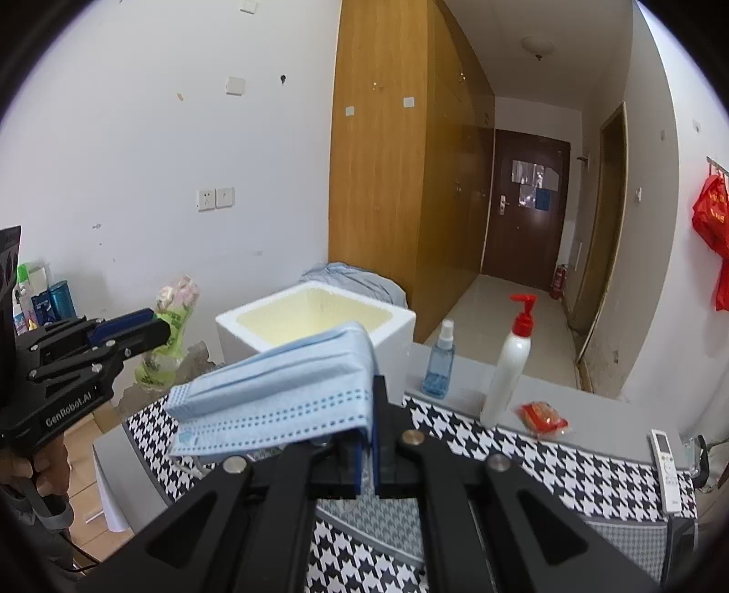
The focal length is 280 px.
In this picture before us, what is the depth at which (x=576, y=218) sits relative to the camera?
8.577 feet

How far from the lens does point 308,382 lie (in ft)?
0.293

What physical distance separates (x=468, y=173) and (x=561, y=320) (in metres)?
1.768

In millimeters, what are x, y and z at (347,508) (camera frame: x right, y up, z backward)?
(-19, -218, -252)

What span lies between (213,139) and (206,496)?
4.106 feet

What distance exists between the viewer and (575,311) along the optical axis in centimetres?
216.6

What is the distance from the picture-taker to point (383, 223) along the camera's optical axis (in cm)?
146.6

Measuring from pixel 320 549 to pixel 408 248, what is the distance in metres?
1.390

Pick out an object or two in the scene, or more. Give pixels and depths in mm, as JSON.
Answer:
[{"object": "blue face masks", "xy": [282, 397], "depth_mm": 88}]

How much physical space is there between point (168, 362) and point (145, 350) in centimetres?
2.6

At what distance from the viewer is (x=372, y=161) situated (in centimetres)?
135.8

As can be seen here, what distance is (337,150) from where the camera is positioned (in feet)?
4.726

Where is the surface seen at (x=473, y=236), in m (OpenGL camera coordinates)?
(1.132, 0.767, -2.697)

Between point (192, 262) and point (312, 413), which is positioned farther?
point (192, 262)

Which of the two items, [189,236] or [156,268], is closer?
[156,268]

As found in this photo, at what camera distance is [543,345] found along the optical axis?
1.970 meters

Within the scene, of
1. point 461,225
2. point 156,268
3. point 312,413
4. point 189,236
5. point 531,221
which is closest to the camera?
point 312,413

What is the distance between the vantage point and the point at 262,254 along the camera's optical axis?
129.9 centimetres
